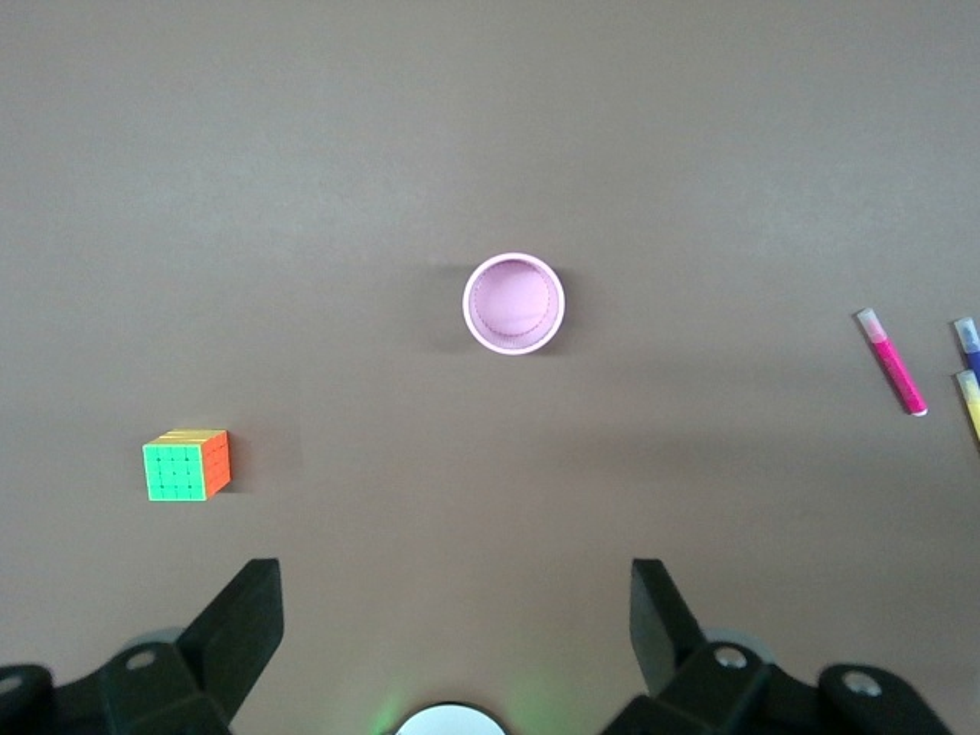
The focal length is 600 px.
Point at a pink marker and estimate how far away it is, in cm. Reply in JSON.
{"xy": [893, 363], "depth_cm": 62.4}
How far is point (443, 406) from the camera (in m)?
0.64
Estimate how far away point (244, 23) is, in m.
0.58
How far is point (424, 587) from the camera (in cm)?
68.0
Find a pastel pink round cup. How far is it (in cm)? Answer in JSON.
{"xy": [515, 294], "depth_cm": 61.6}
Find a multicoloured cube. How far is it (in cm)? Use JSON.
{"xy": [189, 466], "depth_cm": 59.4}
